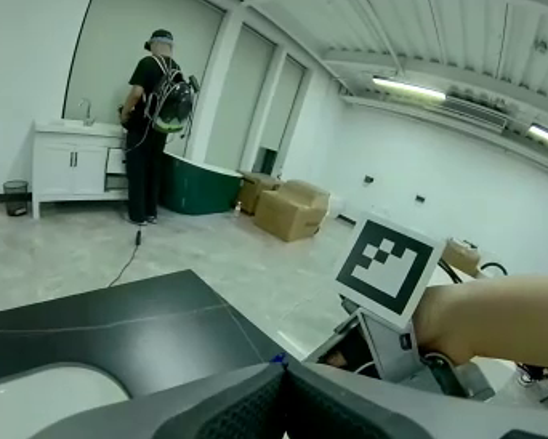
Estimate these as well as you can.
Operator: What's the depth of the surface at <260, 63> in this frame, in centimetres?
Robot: 343.8 centimetres from the camera.
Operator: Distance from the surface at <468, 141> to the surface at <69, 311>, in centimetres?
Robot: Looks like 534.5 centimetres.
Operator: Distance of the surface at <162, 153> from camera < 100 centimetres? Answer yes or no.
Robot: No.
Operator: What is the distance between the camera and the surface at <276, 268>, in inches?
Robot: 88.3 inches from the camera.
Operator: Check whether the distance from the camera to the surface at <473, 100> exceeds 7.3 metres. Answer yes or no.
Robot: No.
